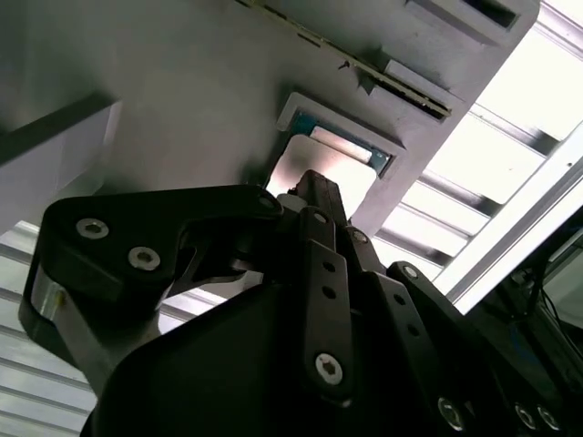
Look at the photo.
[request] need distance point (515,177) to point (552,281)
(Unit: centimeters) Roughly is fine. Leave out the unit.
[reply] 117
[request] in the picture how much farther away point (552,281) is than point (136,195)
(Unit: centimeters) Roughly is fine. Leave out the unit.
[reply] 101
[request] Point (515,177) is how far from the camera (centimeters)? Roughly is fine. Leave out the unit.
[reply] 18
[request] In this picture, how far from the camera is point (100,18) (centimeters)? Roughly is fine. Leave out the unit.
[reply] 15
